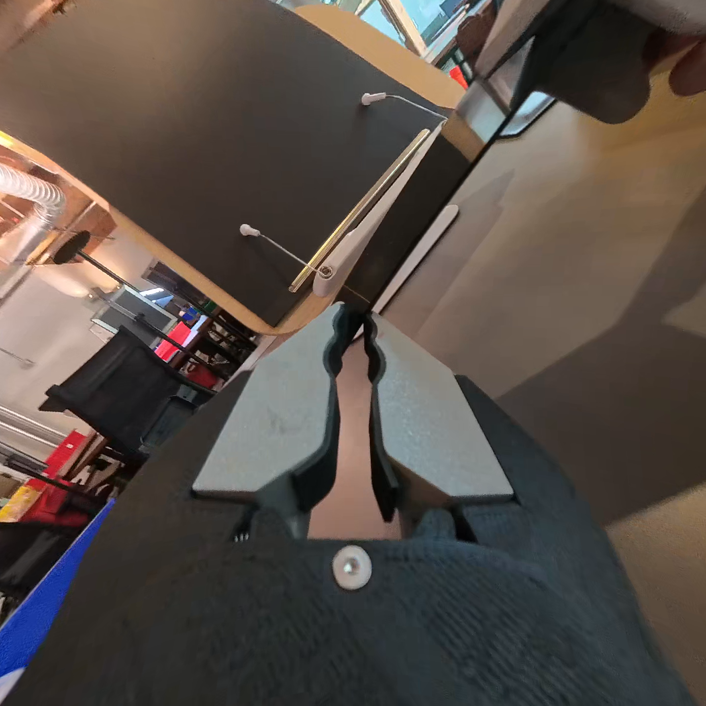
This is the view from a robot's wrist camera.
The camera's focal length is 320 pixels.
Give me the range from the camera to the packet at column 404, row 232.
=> 12.0 centimeters.
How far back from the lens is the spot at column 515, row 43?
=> 10.7 centimeters.
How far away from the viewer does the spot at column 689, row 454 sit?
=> 12.0 centimeters.
